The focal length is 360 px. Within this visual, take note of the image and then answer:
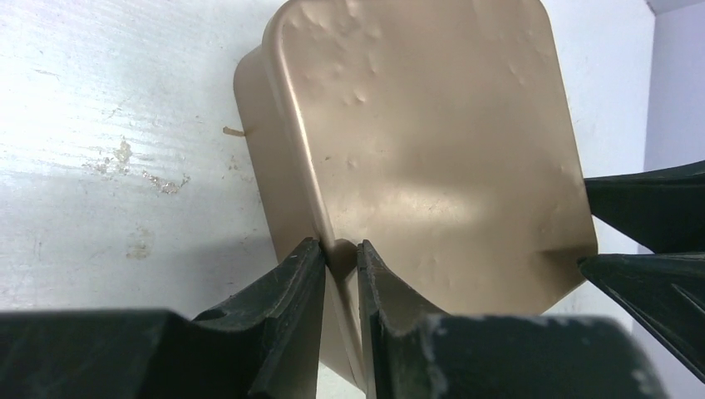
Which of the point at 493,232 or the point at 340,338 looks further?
the point at 493,232

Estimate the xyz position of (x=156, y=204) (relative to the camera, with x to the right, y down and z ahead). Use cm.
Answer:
(-8.8, 0.0, 16.3)

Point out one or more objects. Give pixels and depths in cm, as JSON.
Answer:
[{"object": "bronze lid", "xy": [432, 124], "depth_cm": 16.6}]

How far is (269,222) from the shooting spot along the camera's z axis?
7.52 inches

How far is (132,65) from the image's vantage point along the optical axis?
0.154 m

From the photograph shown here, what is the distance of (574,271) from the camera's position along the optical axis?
214 mm

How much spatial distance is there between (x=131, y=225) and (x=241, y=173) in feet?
0.182

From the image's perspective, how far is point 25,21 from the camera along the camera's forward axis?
0.133m

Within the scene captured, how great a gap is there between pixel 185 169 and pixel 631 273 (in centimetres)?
22.1

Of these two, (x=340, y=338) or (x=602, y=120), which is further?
(x=602, y=120)

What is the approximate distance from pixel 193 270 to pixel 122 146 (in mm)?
64

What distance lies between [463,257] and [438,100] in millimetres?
75

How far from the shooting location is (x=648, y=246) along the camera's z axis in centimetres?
24.9

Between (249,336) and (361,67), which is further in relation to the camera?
(361,67)

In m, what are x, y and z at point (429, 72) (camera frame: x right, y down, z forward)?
(0.036, -0.061, 0.165)

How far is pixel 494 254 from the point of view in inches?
7.20

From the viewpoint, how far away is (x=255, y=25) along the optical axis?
0.615ft

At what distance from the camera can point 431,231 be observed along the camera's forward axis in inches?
6.47
